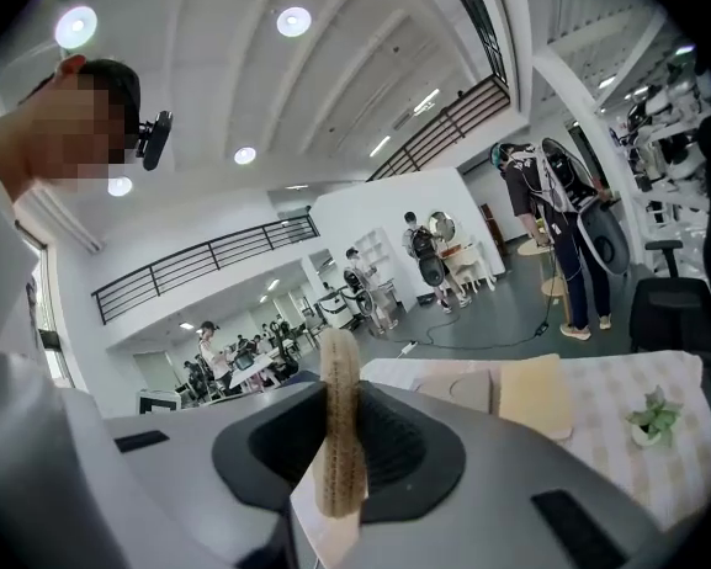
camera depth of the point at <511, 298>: 6.7 feet
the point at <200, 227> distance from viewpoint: 12.3 feet
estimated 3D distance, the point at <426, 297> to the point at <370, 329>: 4.6 feet
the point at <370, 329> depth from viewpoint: 12.6 feet
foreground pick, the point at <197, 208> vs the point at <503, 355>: the point at <503, 355>
